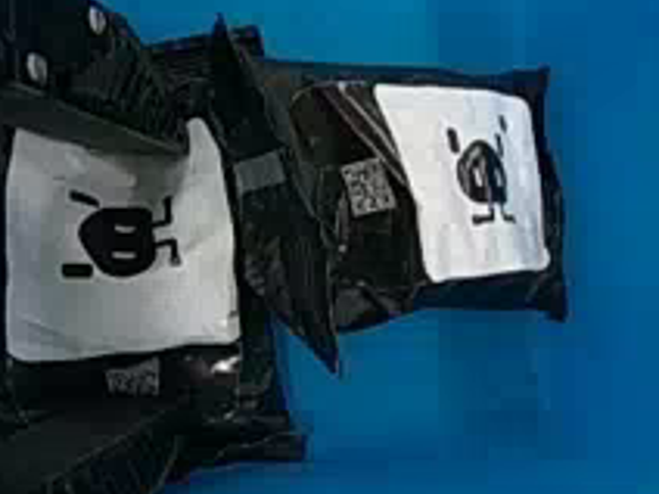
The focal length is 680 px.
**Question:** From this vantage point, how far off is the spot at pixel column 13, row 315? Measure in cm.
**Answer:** Roughly 17.1 cm.

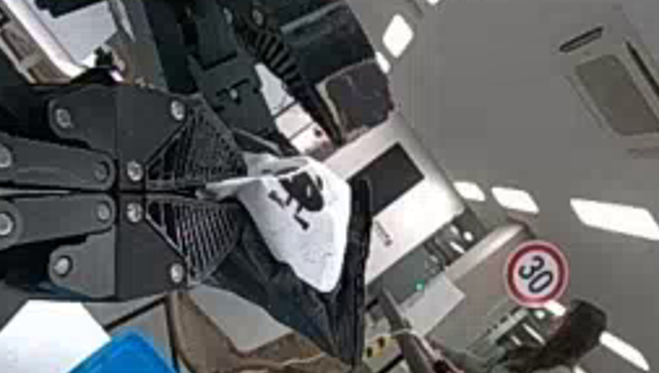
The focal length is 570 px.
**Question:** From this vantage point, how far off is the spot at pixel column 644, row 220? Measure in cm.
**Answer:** Roughly 359.1 cm.

